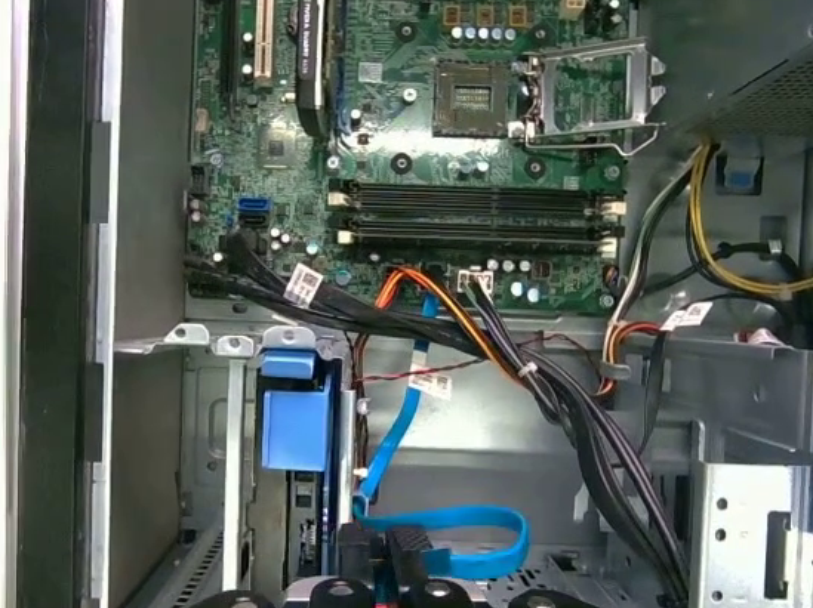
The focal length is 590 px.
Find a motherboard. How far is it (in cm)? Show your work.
Position in the image: (363, 89)
Edges: (192, 117), (595, 138)
Apparent size = √((595 - 192)² + (138 - 117)²) = 404 px
Actual size ≈ 22.3 cm
Distance from the camera = focal length · actual size / apparent size = 590 · 22.3 / 404 = 32.6 cm
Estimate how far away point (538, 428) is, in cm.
34.9
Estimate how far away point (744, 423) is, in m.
0.219
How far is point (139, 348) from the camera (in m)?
0.198
